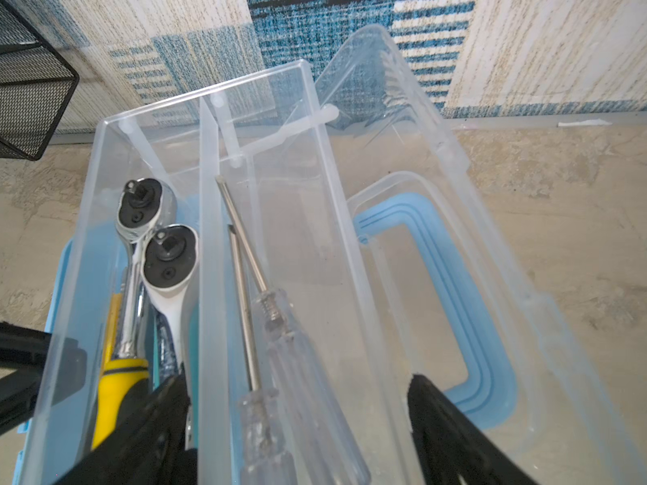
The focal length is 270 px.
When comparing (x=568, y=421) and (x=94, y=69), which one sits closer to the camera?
(x=568, y=421)

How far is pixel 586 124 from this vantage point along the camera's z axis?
309mm

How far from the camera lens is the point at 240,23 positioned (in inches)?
11.01

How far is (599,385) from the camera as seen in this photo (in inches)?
8.45

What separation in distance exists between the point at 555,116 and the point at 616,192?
3.98 inches

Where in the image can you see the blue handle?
(471, 336)

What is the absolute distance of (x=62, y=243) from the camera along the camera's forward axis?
1.051 feet

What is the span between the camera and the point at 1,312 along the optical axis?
0.291 meters

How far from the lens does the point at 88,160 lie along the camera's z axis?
14.84 inches

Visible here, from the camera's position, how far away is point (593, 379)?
8.52 inches

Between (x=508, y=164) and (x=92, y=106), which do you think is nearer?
(x=508, y=164)

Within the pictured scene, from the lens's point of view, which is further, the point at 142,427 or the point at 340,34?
the point at 340,34

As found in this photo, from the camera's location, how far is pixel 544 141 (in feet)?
0.983

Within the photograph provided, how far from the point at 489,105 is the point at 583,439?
0.305 m

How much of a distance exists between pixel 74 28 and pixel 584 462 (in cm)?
60.5

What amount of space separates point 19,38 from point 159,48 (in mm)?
151

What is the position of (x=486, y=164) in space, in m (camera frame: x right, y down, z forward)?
(0.164, -0.075, 0.297)

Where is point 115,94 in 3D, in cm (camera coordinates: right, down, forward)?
(-30.0, -19.9, 36.4)
